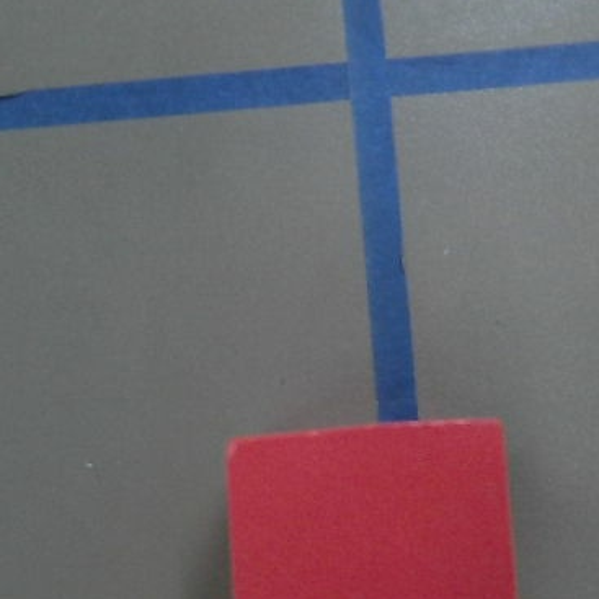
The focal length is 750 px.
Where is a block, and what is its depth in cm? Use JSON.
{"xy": [372, 532], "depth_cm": 13.4}
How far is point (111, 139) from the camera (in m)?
0.192
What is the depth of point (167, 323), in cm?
18.8
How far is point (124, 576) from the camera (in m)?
0.183
